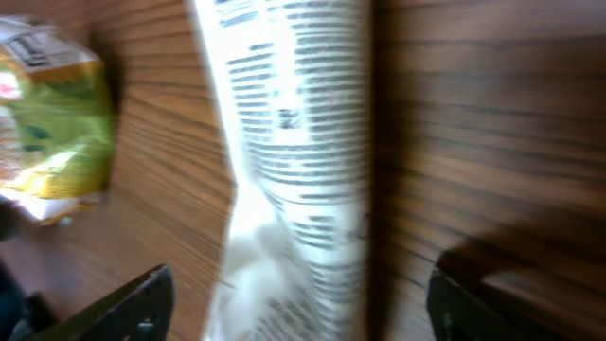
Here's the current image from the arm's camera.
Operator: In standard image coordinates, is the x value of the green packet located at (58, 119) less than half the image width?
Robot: yes
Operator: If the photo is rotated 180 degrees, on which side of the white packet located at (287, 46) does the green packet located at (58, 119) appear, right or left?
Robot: right
